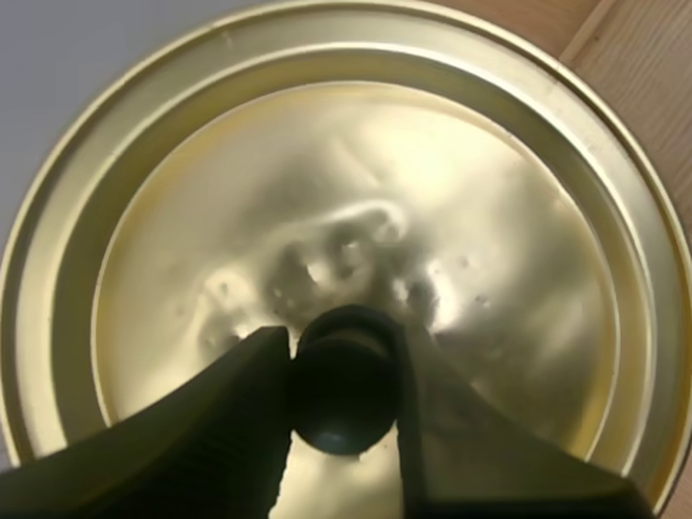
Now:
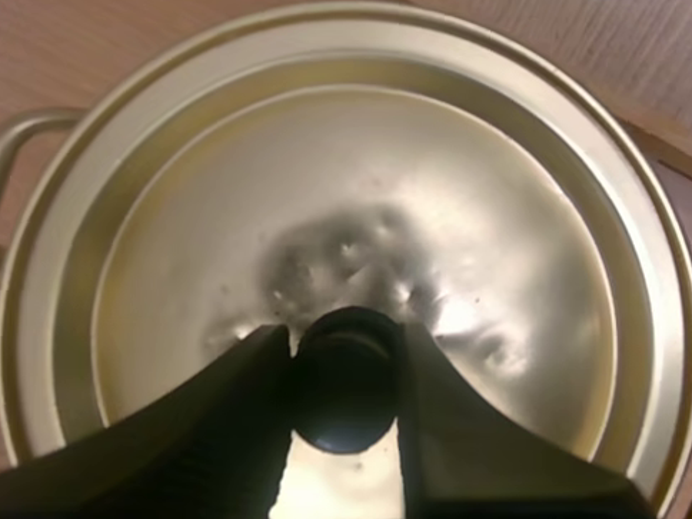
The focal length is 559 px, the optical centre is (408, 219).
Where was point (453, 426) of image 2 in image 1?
on the gripper
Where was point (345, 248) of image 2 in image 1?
moved
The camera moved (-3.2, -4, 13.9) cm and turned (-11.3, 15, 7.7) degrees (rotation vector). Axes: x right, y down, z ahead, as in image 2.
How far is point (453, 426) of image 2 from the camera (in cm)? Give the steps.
Same point in image 1: it moves with the camera, so can't triangulate
Depth ≈ 7.2 cm
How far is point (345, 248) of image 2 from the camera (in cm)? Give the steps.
Same point in image 1: it moved, so can't triangulate
Depth ≈ 14.2 cm
